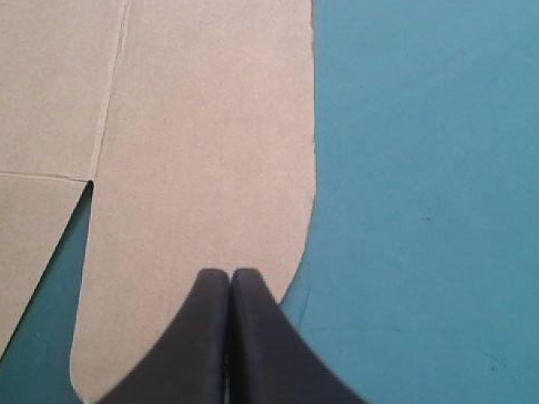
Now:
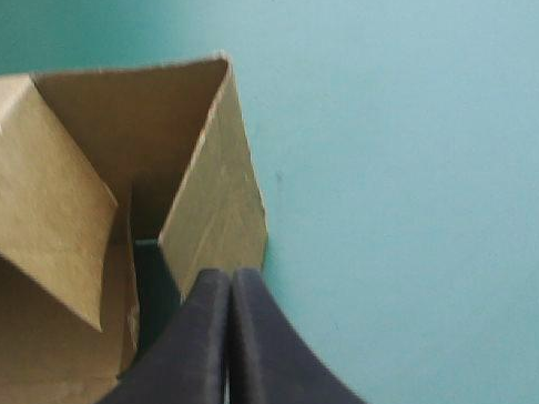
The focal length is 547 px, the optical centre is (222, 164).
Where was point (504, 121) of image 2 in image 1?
out of view
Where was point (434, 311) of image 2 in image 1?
[432, 38]
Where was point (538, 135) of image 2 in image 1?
out of view
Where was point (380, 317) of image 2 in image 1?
[364, 40]
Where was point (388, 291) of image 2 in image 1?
[378, 11]
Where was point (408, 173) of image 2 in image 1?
out of view
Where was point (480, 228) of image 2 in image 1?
out of view
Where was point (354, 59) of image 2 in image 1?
out of view
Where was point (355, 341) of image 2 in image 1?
[327, 62]
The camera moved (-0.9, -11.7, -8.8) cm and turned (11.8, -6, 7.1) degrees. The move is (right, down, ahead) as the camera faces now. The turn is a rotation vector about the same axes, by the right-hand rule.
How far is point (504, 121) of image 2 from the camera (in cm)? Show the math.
In image 1: out of view, so can't triangulate
Depth ≈ 43.9 cm
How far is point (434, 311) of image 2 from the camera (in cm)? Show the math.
In image 1: (432, 38)
Lens distortion: small
With the camera's turn undone = (432, 38) rotated by (-11.8, 6, -7.1) degrees = (482, 121)
Shift in y = 121 - 311 = -190 px
Pixels from centre = 121 - 164 = -43 px
Depth = (focal length * move down - pixels from centre * move ahead) / shift = (547 * (-11.7) - (-43) * (-8.8)) / (-190) = (-6399.9 - 378.4) / (-190) = -6778.3 / (-190) = 35.7 cm
